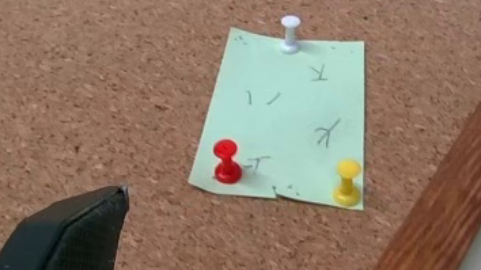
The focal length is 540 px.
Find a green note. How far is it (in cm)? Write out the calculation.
Pixel: (283, 116)
Edges: (211, 100), (365, 118)
Size in the image = √((365 - 211)² + (118 - 100)²) = 155 px
True size ≈ 5.1 cm
Depth = focal length · true size / size in the image = 540 · 5.1 / 155 = 17.8 cm
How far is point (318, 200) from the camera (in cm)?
15.2
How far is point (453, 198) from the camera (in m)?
0.152
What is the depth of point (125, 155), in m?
0.162
